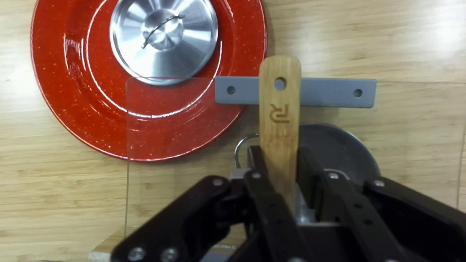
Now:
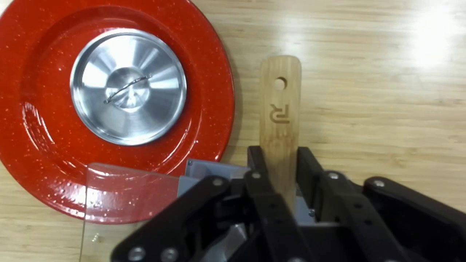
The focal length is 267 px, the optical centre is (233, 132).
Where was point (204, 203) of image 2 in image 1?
on the gripper
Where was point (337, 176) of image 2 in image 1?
on the gripper
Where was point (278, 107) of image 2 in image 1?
moved
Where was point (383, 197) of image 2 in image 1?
on the gripper
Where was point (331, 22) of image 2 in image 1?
out of view
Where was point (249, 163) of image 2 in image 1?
on the gripper
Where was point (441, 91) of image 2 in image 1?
out of view
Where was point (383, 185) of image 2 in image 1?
on the gripper
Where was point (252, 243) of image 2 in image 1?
on the gripper
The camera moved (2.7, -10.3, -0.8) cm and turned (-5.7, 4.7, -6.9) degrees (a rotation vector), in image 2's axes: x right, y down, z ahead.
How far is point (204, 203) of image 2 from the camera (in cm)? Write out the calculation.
In image 1: it moves with the camera, so can't triangulate
Estimated depth: about 10.4 cm
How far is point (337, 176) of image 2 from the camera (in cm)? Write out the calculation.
In image 1: it moves with the camera, so can't triangulate
Estimated depth: about 12.7 cm
